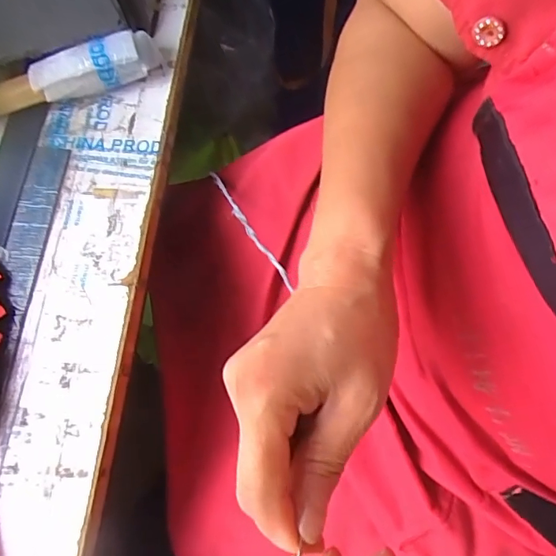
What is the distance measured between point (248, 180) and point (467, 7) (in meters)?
0.30

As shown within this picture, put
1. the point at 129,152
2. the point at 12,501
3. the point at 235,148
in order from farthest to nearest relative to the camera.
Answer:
the point at 235,148
the point at 129,152
the point at 12,501

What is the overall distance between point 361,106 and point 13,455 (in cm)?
36.5

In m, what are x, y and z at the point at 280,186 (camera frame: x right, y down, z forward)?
(0.003, -0.089, 0.449)

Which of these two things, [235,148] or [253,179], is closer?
[253,179]

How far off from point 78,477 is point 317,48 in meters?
0.88

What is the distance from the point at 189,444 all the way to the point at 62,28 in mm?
421

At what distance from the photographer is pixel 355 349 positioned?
19.4 centimetres

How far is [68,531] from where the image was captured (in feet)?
1.13

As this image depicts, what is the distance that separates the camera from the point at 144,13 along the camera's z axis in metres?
0.48

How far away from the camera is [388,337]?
0.661ft

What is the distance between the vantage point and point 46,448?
0.36m

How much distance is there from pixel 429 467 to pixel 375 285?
7.56 inches

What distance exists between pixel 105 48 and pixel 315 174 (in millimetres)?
228

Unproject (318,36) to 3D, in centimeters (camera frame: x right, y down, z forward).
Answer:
(8.1, -47.9, 91.1)

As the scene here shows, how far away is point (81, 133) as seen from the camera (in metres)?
0.45

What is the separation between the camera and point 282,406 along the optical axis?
0.600 feet

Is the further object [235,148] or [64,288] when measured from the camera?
[235,148]

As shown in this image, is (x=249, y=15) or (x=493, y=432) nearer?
(x=493, y=432)

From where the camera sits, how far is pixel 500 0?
178 millimetres

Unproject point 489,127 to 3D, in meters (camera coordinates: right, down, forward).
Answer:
(0.104, -0.074, 0.226)

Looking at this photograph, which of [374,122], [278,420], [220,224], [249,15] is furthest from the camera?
[249,15]

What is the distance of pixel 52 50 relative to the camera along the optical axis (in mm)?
440
